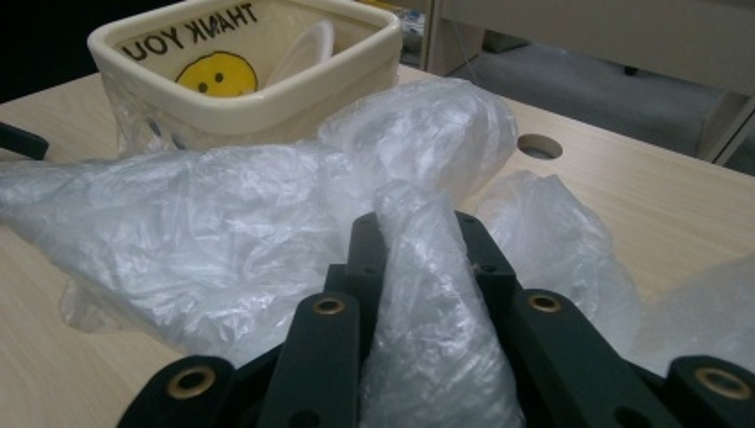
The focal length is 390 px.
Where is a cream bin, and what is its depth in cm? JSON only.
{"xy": [259, 74], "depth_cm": 35.7}
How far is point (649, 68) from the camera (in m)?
1.37
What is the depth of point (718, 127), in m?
1.48
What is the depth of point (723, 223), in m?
0.35
